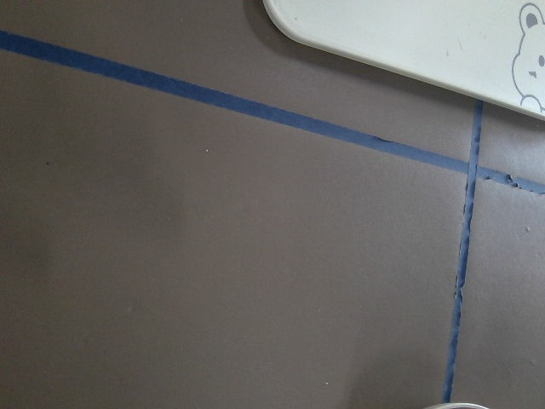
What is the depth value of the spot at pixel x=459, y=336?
33.5 cm
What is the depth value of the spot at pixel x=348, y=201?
29.2 cm
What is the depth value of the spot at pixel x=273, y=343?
26.8 cm
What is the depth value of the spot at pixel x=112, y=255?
22.9 cm
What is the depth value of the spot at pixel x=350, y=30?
29.0 cm
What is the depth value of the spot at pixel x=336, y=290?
28.8 cm
